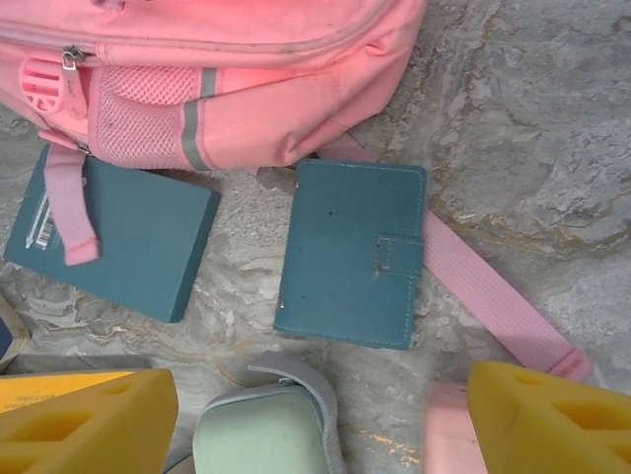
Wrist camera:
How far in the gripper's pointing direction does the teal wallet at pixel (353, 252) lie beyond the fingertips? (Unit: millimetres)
about 126 mm
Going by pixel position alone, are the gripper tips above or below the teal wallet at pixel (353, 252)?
below
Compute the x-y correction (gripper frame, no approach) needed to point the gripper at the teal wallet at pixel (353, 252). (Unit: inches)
0.8 in right; 1.2 in down
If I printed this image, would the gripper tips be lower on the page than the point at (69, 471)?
no
